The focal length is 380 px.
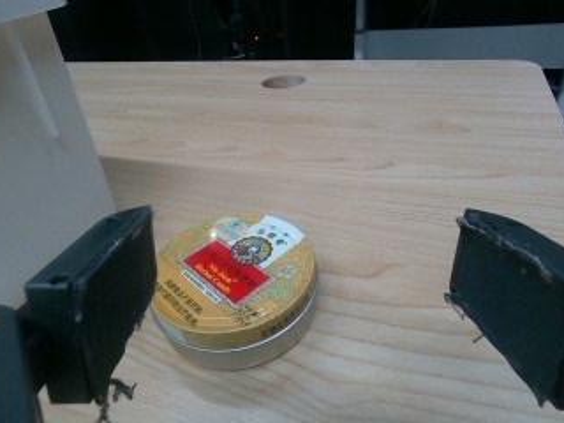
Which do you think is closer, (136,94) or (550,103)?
(550,103)

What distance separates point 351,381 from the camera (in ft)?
0.458

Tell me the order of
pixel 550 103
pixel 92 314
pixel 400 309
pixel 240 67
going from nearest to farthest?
pixel 92 314 → pixel 400 309 → pixel 550 103 → pixel 240 67

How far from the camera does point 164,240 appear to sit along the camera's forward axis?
0.218 meters

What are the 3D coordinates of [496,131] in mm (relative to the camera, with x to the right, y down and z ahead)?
(158, -60, 290)

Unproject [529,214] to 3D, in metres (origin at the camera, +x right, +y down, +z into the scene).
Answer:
(0.132, 0.001, 0.209)

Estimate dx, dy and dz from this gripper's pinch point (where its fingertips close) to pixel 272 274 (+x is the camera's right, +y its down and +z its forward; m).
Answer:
(-0.008, 0.019, 0.041)

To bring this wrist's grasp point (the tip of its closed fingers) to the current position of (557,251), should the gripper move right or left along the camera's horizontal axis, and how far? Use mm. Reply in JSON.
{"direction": "right", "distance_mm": 47}

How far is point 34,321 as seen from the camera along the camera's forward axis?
6.0 cm

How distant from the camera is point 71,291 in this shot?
59mm

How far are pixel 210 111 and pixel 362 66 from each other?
19.7 centimetres

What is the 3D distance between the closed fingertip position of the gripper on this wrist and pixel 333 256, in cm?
8.6

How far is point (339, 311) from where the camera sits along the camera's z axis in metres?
0.166

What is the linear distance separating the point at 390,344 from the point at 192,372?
0.254 feet

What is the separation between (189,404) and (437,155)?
0.724 feet

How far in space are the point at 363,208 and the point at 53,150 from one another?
167 mm

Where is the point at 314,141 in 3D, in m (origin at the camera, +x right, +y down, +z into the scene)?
(0.025, -0.055, 0.302)

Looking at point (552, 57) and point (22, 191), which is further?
point (552, 57)

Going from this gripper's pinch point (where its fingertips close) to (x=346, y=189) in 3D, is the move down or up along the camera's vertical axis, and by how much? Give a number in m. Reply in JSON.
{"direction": "up", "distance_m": 0.020}

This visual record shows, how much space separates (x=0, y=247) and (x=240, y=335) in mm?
120

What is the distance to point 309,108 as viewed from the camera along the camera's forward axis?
1.184ft

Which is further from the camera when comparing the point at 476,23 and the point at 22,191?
the point at 476,23

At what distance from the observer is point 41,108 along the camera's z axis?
17.1 cm

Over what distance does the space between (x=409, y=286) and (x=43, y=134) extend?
184 millimetres

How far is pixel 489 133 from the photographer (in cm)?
28.9

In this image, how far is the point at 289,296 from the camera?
0.143m

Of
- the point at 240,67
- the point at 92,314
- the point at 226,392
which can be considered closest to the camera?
the point at 92,314
